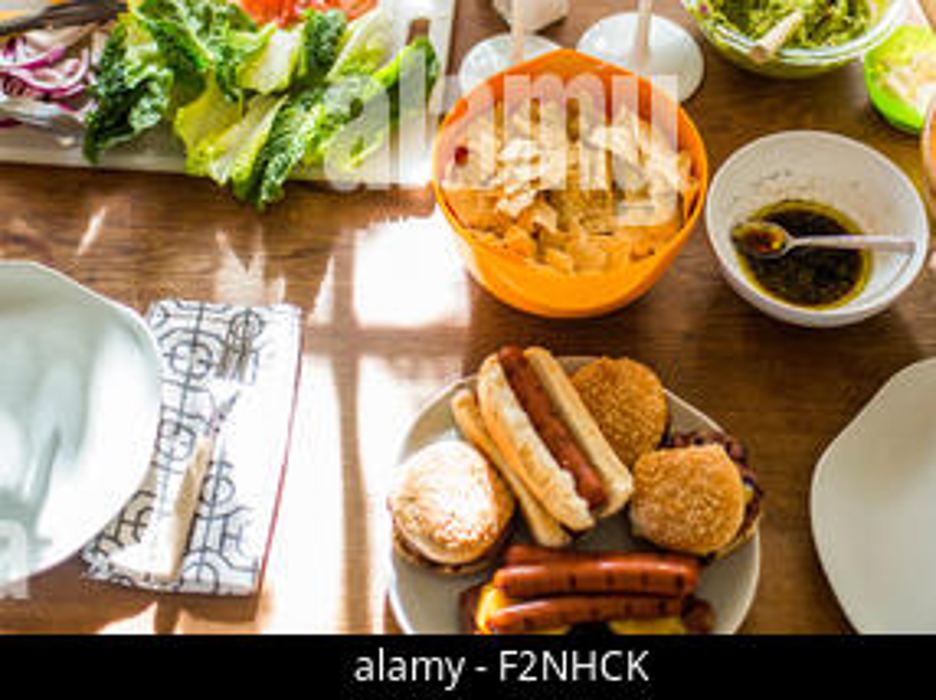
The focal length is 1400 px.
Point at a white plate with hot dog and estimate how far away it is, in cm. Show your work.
Location: (610, 534)
Edges: (391, 547), (760, 547)
Apparent size = 760 - 391 = 369 px
Real size ≈ 24.6 cm
Depth = focal length * real size / apparent size = 1400 * 24.6 / 369 = 93.3 cm
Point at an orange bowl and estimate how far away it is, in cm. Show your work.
Location: (535, 276)
Edges: (561, 315), (574, 53)
Apparent size = sqrt((574 - 561)^2 + (315 - 53)^2) = 262 px
Real size ≈ 19.0 cm
Depth = focal length * real size / apparent size = 1400 * 19.0 / 262 = 101.5 cm
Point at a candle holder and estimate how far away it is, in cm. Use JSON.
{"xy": [643, 24], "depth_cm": 112.3}
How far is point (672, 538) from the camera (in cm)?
91.2
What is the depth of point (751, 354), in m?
1.047
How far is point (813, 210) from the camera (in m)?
1.084
